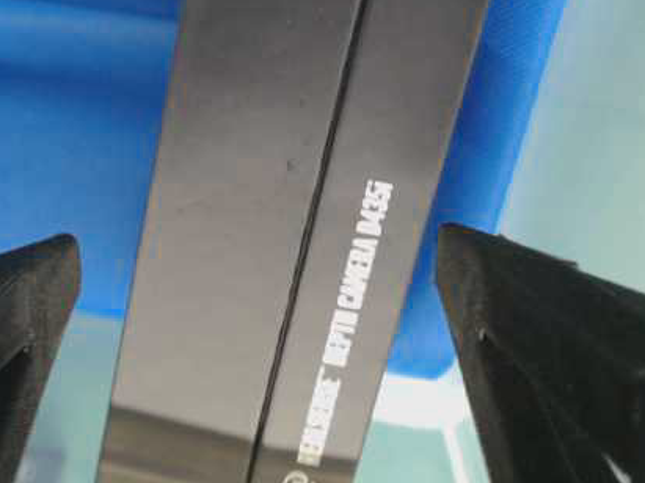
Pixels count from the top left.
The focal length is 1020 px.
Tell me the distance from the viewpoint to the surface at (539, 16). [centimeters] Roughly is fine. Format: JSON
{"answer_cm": 26}

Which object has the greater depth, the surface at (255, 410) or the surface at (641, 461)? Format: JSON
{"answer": "surface at (255, 410)"}

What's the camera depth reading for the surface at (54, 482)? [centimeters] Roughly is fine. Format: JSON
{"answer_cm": 34}

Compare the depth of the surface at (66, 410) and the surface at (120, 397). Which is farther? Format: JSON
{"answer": "surface at (66, 410)"}

